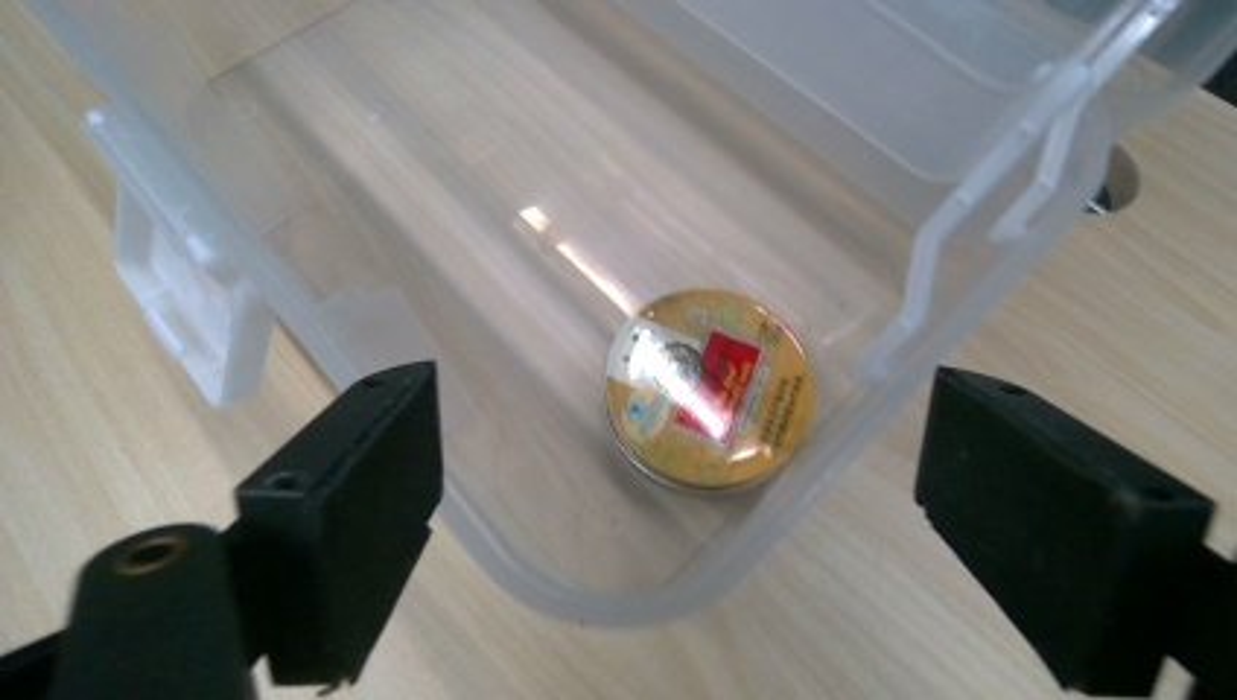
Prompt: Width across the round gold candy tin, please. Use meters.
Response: 0.069 m

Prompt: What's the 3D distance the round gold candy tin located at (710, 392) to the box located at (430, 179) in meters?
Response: 0.158 m

